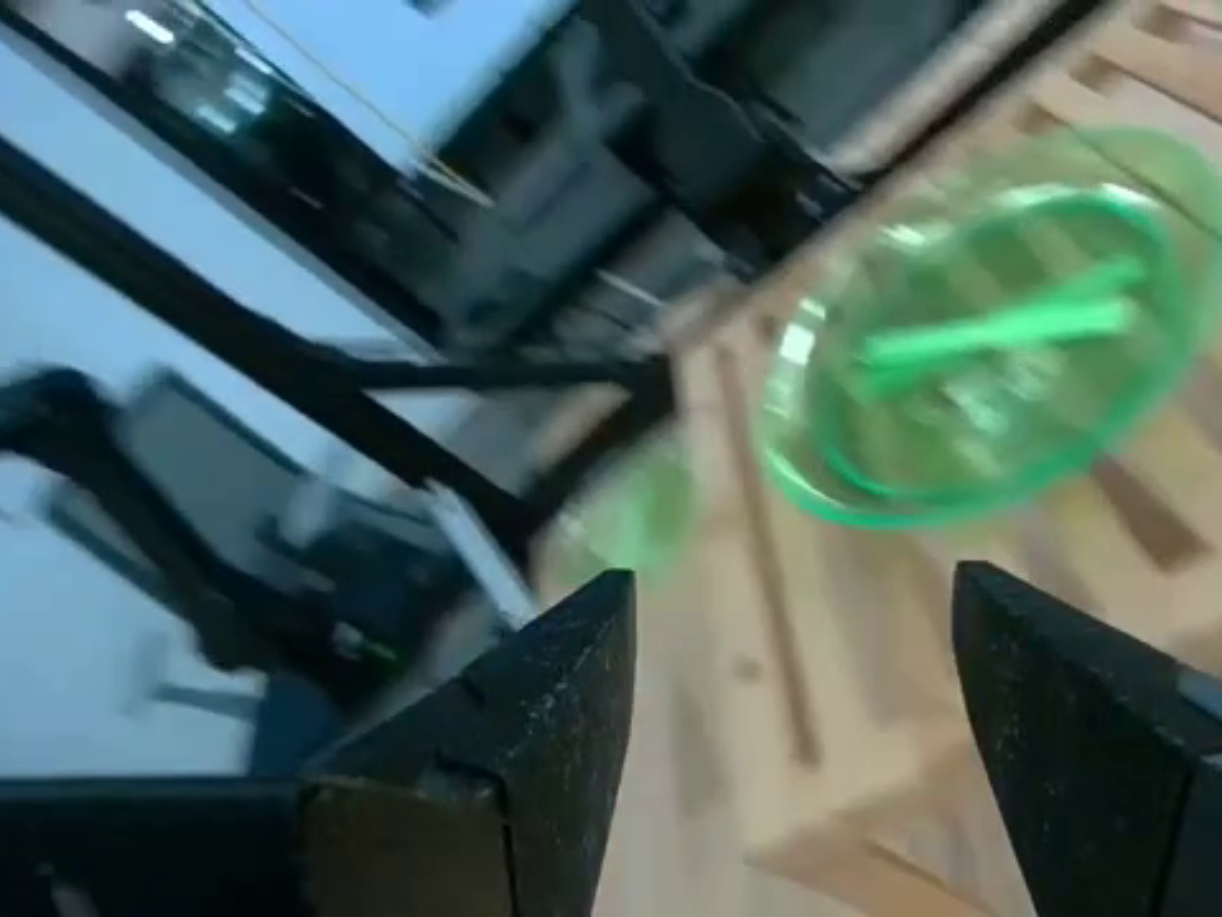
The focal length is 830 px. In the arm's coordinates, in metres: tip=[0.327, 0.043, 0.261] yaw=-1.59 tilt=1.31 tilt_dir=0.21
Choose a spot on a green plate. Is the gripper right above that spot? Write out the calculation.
Green plate: pixel (994, 322)
Going straight down, the gripper lands at: (1120, 862)
Error right in the image ≈ 0.023 m, after correcting for the viewing angle (in raw pixels, the point is left of the landing spot)
Error up in the image ≈ 0.166 m
Image right, in the arm's axes = (cos(yaw), sin(yaw)) = (cos(-1.59), sin(-1.59)) = (-0.019, -1.000)
Image up, in the arm's axes = (-sin(yaw), cos(yaw)) = (1.000, -0.019)
Move = error right × image right + error up × image up = 0.023 × (-0.019, -1.000) + 0.166 × (1.000, -0.019) = (0.166, -0.026) m
Goal = tip + move = (0.327, 0.043) + (0.166, -0.026) = (0.493, 0.017) m
Length of the move = √(0.166² + (-0.026)²) = 0.168 m
Lined up (within 0.02 m)? 0.168 ≥ 0.02, so no
